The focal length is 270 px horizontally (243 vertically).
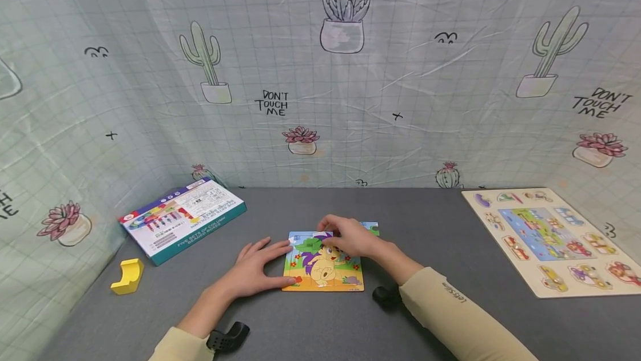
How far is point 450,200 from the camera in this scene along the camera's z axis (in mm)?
671

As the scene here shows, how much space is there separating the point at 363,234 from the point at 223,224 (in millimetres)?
330

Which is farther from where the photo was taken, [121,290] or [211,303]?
[121,290]

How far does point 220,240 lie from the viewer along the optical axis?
581 mm

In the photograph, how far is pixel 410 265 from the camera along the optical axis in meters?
0.411

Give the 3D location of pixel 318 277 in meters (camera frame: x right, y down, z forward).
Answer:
(-0.003, 0.200, 0.494)

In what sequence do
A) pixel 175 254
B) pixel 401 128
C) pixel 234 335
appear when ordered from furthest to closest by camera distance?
pixel 401 128, pixel 175 254, pixel 234 335

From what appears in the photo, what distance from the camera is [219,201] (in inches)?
24.92

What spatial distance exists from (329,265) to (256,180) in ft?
1.095

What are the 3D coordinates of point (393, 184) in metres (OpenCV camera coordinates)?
(0.194, 0.013, 0.712)

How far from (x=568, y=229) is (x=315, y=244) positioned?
540mm

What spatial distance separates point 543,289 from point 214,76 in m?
0.742

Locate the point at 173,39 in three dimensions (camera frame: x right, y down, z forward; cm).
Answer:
(-26.8, -28.4, 49.4)

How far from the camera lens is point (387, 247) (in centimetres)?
44.4

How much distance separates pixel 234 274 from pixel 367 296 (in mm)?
232

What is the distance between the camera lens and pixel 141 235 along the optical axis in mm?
550

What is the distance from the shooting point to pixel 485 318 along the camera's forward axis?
33.2 centimetres

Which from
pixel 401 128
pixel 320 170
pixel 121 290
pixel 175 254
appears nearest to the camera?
pixel 121 290

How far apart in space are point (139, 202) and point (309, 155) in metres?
0.441

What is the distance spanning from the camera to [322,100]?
55.9 centimetres

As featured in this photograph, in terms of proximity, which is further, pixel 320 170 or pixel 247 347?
pixel 320 170

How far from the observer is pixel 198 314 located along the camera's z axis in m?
0.390

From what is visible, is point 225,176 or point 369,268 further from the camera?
point 225,176
